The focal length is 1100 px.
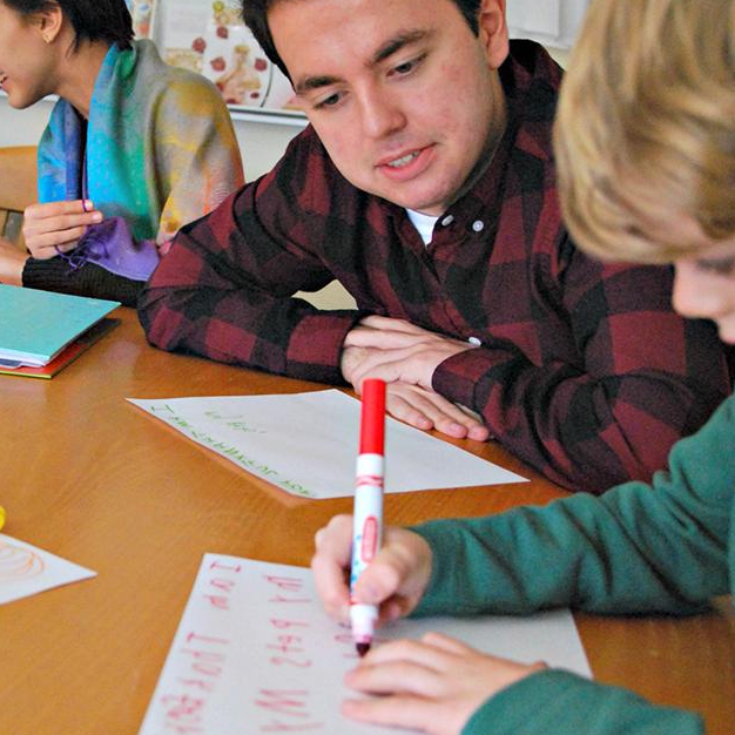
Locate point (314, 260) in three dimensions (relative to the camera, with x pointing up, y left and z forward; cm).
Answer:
(14, 7, 145)

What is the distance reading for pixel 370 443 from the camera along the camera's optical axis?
0.68 meters

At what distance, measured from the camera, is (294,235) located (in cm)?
142

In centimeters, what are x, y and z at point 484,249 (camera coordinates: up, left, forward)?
(13, -13, 121)

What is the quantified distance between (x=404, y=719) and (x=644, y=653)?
197 millimetres

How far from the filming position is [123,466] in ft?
3.02

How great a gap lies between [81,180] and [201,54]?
84cm

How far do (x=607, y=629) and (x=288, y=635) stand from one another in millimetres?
208

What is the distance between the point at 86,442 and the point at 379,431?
0.39m

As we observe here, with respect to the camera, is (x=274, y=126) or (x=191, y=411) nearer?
(x=191, y=411)

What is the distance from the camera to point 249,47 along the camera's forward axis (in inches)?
110

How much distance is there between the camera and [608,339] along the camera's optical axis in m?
1.04

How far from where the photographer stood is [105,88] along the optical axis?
206cm

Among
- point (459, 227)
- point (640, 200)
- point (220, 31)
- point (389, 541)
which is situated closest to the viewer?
point (640, 200)

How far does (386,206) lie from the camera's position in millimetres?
1313

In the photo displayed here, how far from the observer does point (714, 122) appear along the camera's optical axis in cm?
48

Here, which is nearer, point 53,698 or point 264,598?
point 53,698

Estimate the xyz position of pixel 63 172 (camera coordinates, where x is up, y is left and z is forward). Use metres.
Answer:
(0.38, 0.58, 2.12)

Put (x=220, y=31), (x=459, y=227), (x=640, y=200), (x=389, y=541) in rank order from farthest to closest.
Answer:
(x=220, y=31), (x=459, y=227), (x=389, y=541), (x=640, y=200)

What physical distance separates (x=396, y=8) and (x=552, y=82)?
0.24 meters

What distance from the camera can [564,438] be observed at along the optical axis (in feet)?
3.26

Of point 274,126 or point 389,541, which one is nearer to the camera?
point 389,541

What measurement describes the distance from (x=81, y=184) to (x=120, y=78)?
0.72 feet
